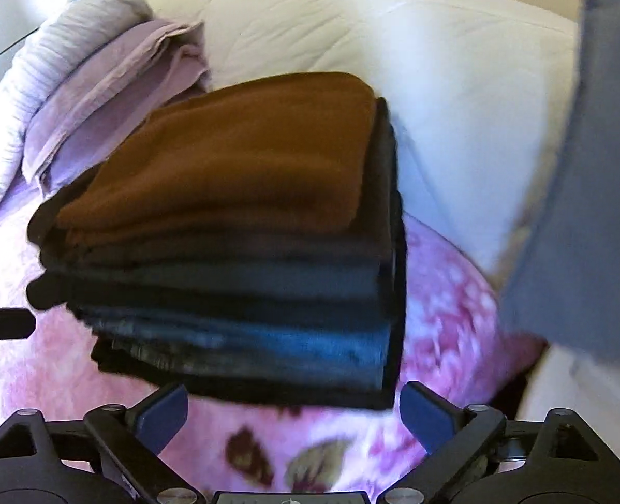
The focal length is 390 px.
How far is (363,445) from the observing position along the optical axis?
1.114 feet

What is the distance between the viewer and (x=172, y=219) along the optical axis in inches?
10.85

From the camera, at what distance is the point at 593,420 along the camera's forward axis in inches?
11.42

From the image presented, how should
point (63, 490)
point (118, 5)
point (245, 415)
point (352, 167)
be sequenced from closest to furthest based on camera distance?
point (63, 490), point (352, 167), point (245, 415), point (118, 5)

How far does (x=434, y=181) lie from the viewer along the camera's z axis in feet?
1.506

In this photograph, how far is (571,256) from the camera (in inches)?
11.55

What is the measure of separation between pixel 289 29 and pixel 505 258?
1.598ft

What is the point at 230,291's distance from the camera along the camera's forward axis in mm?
302

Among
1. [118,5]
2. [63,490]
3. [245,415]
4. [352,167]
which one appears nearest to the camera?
[63,490]

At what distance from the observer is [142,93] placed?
2.593 ft

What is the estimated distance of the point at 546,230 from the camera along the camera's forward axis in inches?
11.91

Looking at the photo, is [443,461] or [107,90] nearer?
[443,461]

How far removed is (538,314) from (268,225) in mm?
283

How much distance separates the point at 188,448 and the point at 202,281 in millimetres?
185

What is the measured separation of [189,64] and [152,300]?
72.3 cm

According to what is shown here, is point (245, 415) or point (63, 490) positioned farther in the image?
point (245, 415)

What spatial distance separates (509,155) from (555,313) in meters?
0.174

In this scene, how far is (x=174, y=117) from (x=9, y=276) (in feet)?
1.952

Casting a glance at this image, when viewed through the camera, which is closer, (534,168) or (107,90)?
(534,168)

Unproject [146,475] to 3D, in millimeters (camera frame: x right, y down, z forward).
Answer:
(-30, 41, 59)

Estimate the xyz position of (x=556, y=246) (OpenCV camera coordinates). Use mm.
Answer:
(222, -11, 300)

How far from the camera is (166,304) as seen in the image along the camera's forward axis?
1.069ft

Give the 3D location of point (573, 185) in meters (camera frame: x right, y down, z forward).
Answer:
(0.218, -0.061, 0.266)
